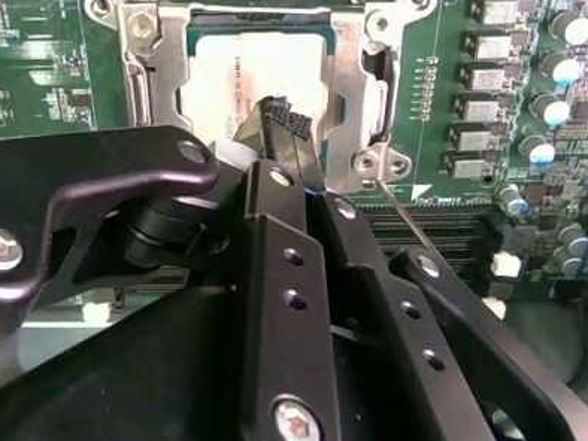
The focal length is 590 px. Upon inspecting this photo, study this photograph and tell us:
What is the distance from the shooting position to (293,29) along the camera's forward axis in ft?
0.550

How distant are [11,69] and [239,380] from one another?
0.145m

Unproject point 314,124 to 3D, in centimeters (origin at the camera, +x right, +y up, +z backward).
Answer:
(0.6, 3.0, -18.3)

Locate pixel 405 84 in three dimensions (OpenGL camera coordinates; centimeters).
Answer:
(3.5, 4.3, -18.7)

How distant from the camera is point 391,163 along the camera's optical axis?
20.2cm

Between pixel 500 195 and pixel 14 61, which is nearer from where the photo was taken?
pixel 14 61

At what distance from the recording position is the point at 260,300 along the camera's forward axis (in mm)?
84

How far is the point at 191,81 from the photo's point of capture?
17.2cm

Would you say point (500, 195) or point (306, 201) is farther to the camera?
point (500, 195)

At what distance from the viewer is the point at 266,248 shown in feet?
0.314

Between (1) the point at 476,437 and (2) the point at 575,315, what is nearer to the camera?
(1) the point at 476,437

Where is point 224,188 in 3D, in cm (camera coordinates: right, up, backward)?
(-1.4, 0.7, -12.1)

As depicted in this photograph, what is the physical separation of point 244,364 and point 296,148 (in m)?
0.085

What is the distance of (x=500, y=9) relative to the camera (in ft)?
0.556

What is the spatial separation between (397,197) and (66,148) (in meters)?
0.139

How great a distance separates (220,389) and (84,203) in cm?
3.7

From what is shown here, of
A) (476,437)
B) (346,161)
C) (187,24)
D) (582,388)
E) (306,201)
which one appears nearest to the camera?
(476,437)

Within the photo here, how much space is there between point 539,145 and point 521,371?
108 millimetres

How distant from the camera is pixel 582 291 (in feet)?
0.800

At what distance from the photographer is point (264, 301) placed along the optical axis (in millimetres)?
83

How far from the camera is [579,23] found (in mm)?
173

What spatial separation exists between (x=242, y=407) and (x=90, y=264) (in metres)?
0.049

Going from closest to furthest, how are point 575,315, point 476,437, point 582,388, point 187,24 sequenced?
1. point 476,437
2. point 187,24
3. point 582,388
4. point 575,315
